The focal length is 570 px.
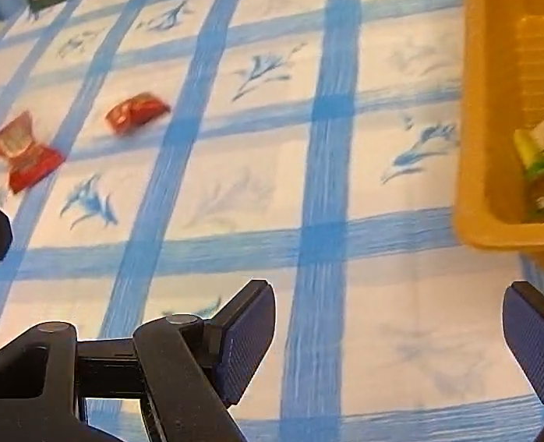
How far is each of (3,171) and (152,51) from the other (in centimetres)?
17.4

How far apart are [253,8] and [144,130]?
0.510 feet

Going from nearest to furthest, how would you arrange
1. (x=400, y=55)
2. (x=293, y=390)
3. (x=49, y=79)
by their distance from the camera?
(x=293, y=390)
(x=400, y=55)
(x=49, y=79)

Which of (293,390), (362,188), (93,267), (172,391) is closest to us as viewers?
(172,391)

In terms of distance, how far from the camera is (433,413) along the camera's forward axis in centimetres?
24.1

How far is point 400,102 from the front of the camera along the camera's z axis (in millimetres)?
372

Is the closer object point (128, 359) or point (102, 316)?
point (128, 359)

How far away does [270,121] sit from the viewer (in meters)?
0.40

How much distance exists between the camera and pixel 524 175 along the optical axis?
281 millimetres

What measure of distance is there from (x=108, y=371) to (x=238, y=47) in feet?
1.38

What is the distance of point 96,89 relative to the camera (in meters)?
0.51

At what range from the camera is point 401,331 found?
10.71 inches

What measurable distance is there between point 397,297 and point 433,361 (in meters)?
0.04

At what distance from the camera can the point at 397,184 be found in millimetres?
330

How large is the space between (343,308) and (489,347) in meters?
0.08

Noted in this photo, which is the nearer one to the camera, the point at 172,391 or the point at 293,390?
the point at 172,391

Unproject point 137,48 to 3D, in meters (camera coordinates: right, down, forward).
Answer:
(-0.131, -0.157, 0.527)

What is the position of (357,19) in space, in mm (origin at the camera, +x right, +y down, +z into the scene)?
(66, -161, 446)

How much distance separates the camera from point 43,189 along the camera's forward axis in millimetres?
444

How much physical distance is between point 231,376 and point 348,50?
36.1cm

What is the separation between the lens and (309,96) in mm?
406

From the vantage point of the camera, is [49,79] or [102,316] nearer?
[102,316]

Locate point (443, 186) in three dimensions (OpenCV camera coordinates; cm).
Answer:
(9.5, -1.9, 31.7)
